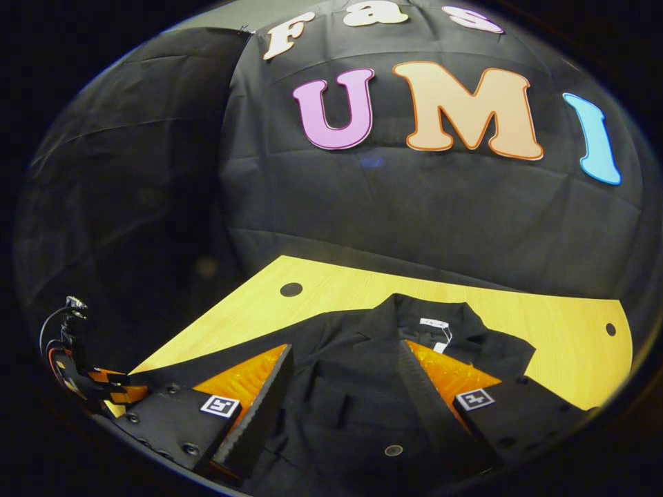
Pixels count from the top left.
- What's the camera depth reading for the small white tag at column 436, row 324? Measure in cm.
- approximately 35.9 cm
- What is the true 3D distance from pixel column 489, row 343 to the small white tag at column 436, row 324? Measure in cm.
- approximately 11.0 cm
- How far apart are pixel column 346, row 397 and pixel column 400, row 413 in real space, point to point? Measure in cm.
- approximately 7.9 cm
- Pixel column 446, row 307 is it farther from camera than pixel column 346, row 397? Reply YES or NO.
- YES
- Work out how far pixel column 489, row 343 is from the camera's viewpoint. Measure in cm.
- approximately 27.7 cm
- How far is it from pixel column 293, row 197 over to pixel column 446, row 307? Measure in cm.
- approximately 64.7 cm
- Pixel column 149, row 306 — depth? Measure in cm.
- approximately 65.7 cm
